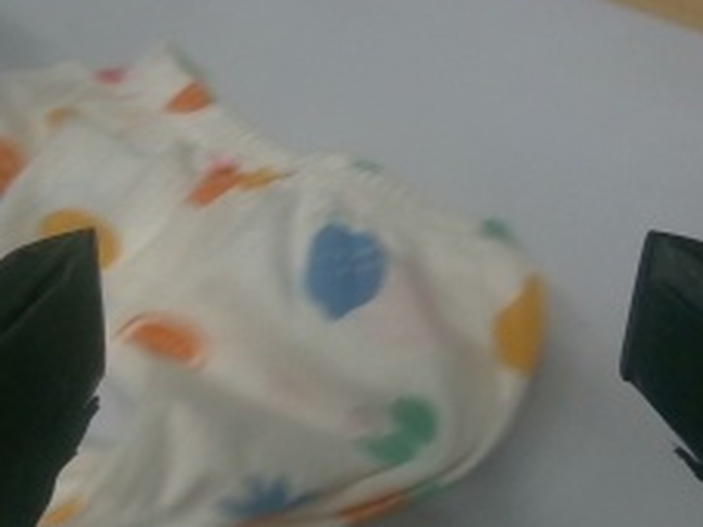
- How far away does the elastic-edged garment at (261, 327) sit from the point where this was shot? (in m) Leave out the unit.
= 0.201
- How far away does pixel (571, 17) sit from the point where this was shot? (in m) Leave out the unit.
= 0.295
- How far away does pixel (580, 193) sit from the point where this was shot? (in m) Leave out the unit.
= 0.240
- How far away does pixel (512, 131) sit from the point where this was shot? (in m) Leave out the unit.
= 0.258
